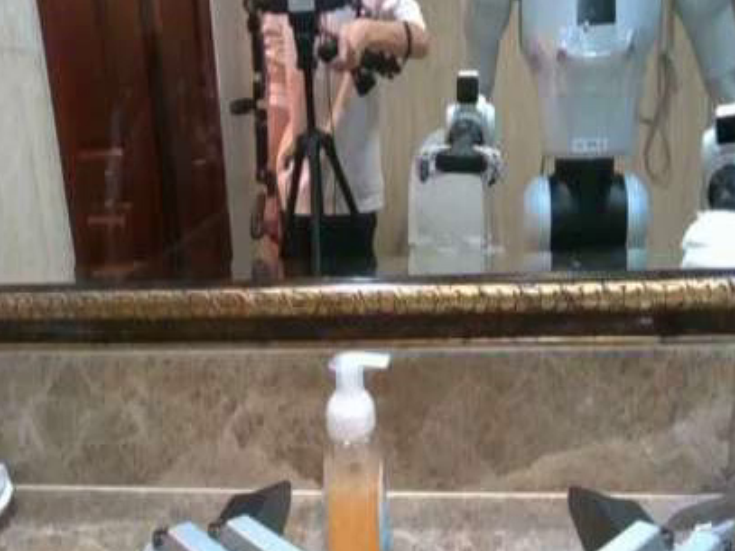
What's the depth of the point at column 201, row 463 in this frame in cm? Say it as you would aloud. Answer: sixty-three centimetres
What's the depth of the point at column 255, row 318 in this frame in cm? Say it as you would aloud. Answer: sixty centimetres
What's the depth of the point at column 488, row 544 in this frame in cm? Say it as you would aloud. Answer: fifty-three centimetres
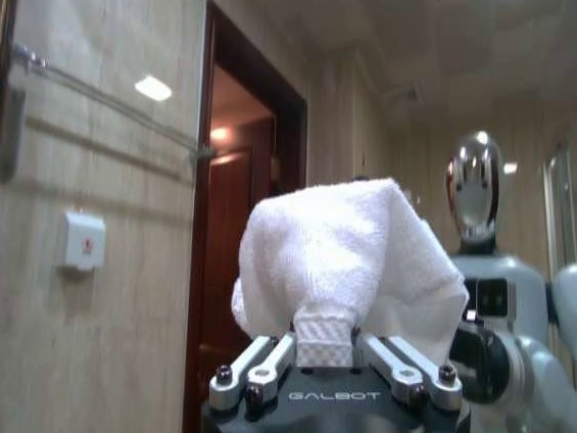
What's the depth of the point at column 290, row 101 in this frame in cm? Say it as you would aloud. Answer: one hundred eighty-seven centimetres
What's the depth of the towel near column 344, row 267 in this frame in cm? Say it as you would aloud. Answer: eighteen centimetres
What's the depth of the point at column 306, row 73 in this frame in cm? Say it as you would aloud. Answer: two hundred one centimetres
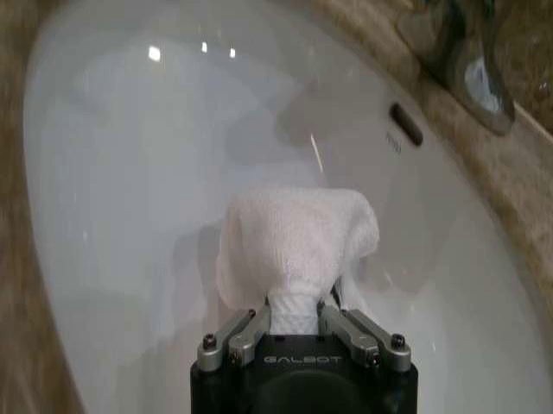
What's the depth of the white towel near column 298, row 245 in this frame in cm? Say it as you would aloud. Answer: eighteen centimetres
What's the depth of the point at column 527, row 221 in this frame in cm? Say it as you would aloud. Answer: twenty-one centimetres
What's the depth of the point at column 446, row 131 in this frame in cm? Say it as you would aloud. Answer: twenty-seven centimetres
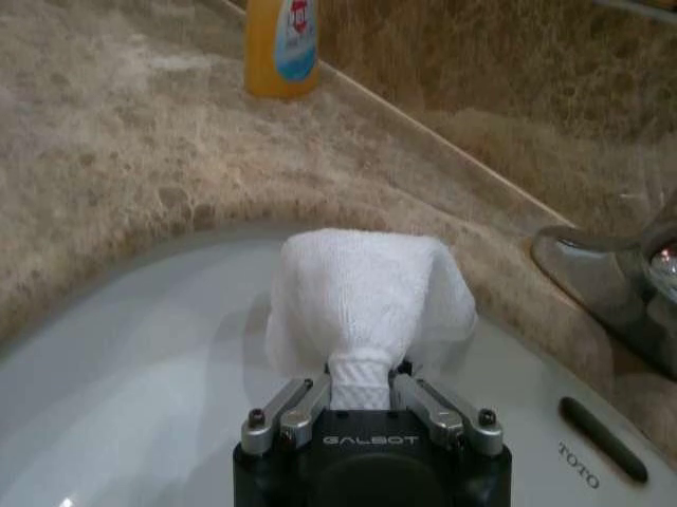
What's the depth of the towel near column 365, row 296 in this frame in cm? Say it as you would aloud. Answer: seventeen centimetres
What's the depth of the point at column 504, row 101 in this frame in cm? Say it as you would aloud. Answer: twenty-nine centimetres
What's the depth of the point at column 93, row 266 in this frame in cm? Say it as you would aloud. Answer: nineteen centimetres
